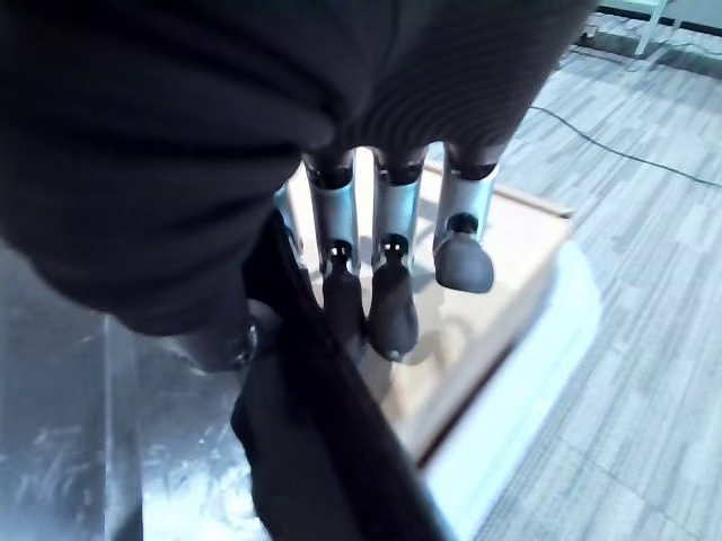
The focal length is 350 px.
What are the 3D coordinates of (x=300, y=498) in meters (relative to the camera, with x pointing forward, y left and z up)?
(0.076, 0.009, -0.045)

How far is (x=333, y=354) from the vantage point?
90 millimetres

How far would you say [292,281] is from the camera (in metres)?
0.11

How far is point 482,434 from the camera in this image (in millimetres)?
154

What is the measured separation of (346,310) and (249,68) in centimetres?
8.2

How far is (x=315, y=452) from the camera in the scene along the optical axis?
79 millimetres

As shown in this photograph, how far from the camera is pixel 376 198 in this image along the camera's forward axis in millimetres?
120

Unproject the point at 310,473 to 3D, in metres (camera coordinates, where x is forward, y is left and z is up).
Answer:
(0.078, 0.007, -0.041)

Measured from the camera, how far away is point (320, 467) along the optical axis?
77 mm

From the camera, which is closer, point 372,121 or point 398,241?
point 372,121

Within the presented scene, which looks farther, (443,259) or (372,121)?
(443,259)

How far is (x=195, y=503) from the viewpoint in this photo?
0.287 feet

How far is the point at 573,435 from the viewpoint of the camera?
2.015ft

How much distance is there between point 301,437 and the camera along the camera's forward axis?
0.08 metres

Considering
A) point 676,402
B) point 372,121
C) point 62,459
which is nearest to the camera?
point 372,121

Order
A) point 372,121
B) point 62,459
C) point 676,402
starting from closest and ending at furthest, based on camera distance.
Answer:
point 372,121, point 62,459, point 676,402

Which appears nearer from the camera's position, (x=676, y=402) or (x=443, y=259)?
(x=443, y=259)

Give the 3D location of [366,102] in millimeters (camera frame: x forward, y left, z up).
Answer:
(60, -4, 31)

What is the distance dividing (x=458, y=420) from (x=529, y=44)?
0.14 m

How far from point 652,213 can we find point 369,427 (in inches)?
46.99

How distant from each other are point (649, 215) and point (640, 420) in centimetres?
58.5

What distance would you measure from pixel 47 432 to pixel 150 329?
0.214ft

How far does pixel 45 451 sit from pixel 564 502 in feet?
2.24
